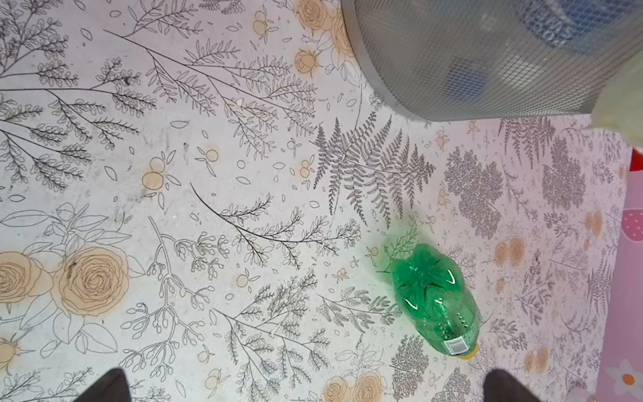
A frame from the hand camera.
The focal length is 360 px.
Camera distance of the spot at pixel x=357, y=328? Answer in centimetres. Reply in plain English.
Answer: I'd estimate 35 cm.
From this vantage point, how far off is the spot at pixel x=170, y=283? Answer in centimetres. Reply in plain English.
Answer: That's 24 cm.
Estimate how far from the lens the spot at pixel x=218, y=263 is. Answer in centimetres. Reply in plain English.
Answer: About 26 cm from the camera.
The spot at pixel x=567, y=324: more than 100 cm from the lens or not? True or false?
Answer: false
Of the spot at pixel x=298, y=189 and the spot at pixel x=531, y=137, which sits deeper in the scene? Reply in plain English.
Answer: That's the spot at pixel x=531, y=137.
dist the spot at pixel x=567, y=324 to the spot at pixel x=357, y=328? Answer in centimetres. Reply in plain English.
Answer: About 46 cm, straight-line.
